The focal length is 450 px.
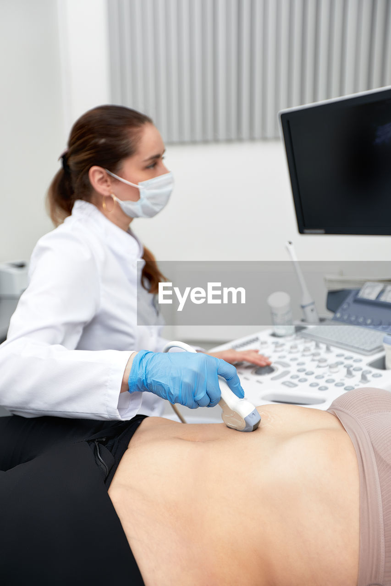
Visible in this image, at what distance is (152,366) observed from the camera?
902 millimetres

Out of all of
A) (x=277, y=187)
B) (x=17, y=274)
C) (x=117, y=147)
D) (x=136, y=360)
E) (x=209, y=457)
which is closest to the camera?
(x=209, y=457)

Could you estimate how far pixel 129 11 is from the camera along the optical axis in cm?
254

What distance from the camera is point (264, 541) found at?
2.12 feet

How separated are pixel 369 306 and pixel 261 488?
101 cm

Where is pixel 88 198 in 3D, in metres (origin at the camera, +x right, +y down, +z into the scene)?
(-0.34, -0.30, 1.46)

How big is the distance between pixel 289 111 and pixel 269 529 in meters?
1.29

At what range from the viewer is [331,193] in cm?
152

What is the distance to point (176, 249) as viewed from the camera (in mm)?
2764

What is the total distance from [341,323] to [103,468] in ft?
3.44

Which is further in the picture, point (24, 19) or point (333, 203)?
point (24, 19)

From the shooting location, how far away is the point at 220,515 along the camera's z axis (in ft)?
2.21

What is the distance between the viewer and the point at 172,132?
2.63 m

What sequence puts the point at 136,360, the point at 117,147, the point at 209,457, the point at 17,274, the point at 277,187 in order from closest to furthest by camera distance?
the point at 209,457 → the point at 136,360 → the point at 117,147 → the point at 17,274 → the point at 277,187

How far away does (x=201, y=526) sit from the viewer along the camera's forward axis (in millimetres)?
671

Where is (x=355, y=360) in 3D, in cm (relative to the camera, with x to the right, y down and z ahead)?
(45, 19, 127)

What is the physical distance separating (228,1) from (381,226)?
5.60 feet

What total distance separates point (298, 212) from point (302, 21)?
133 centimetres

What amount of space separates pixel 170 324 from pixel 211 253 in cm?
52

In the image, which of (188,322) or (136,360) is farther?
(188,322)

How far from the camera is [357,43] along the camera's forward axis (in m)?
2.30

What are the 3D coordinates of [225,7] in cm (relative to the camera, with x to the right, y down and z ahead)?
(16, -152, 241)

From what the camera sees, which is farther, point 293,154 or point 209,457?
point 293,154
